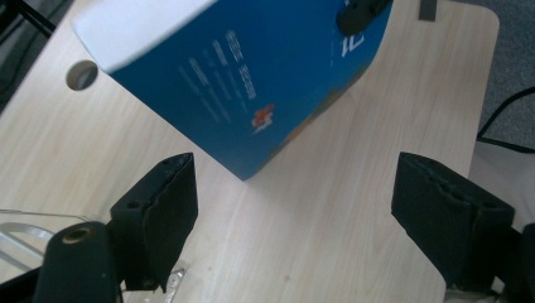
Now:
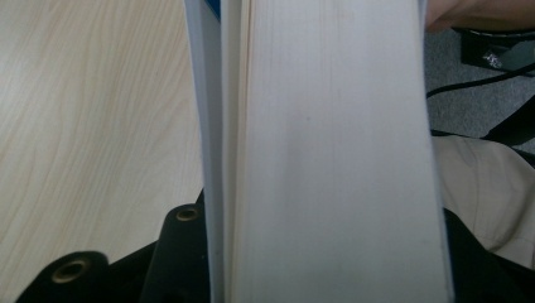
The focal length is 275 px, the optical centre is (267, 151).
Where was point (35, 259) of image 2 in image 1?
hidden
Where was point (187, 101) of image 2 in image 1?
hidden
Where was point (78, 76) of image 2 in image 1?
hidden
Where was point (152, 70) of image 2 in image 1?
hidden
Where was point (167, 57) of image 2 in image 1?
hidden
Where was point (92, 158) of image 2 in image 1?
hidden
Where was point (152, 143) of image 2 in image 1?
hidden
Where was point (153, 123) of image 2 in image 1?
hidden
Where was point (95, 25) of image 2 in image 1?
hidden
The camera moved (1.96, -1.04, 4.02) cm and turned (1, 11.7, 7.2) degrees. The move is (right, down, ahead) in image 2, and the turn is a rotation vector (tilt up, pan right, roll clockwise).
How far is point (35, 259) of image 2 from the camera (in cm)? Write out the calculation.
In image 1: hidden, so can't triangulate
Depth ≈ 25.5 cm
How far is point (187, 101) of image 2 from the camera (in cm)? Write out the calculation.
In image 1: hidden, so can't triangulate
Depth ≈ 31.0 cm
